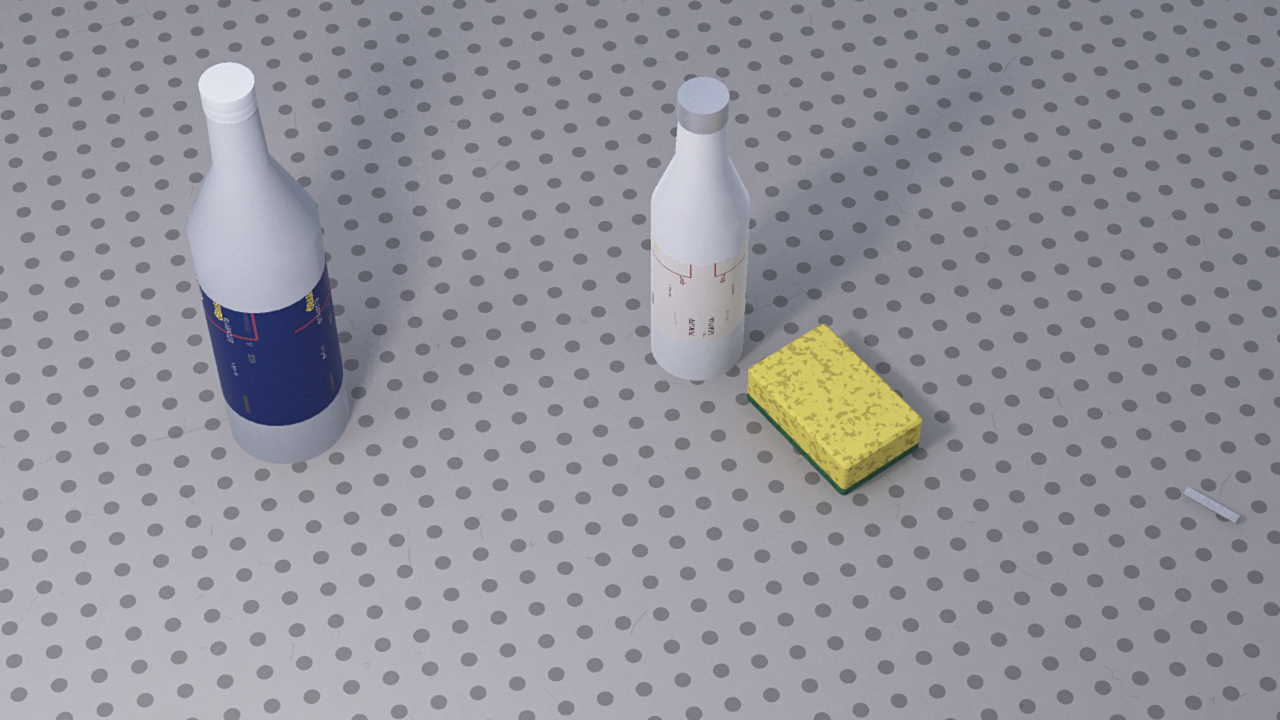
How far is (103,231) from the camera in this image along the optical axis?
1675mm

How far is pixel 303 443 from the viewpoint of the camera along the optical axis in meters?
1.543

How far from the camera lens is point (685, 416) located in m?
1.578

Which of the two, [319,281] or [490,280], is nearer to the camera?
[319,281]

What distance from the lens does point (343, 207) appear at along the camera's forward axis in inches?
66.45

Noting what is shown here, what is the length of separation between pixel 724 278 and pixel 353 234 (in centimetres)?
29.0

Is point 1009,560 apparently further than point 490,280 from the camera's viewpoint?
No

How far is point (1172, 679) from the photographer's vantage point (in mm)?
1458

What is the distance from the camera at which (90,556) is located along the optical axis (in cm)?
151.3

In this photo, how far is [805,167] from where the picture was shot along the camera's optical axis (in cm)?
171.0

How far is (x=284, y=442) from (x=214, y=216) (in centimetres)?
19.3

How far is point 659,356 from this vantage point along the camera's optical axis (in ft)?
5.238

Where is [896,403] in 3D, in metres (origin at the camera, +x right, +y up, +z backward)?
(0.160, -0.027, -1.544)

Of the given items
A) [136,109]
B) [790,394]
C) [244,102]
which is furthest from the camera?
[136,109]

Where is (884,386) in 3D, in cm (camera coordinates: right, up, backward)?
(15.3, -1.7, -155.3)

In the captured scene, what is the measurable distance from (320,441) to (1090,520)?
1.575 feet

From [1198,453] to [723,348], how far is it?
0.306 metres

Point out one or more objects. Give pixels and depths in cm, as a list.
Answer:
- sponge (834, 409): 154.2 cm
